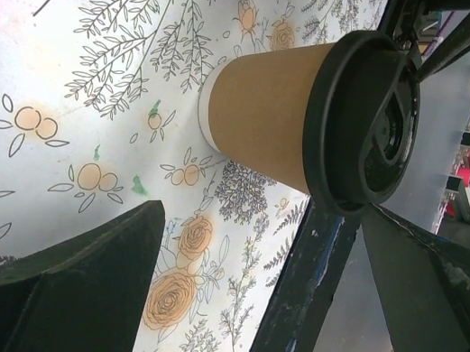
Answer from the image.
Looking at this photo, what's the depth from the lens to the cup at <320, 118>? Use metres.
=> 0.141 m
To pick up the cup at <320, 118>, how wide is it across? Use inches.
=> 4.3 in
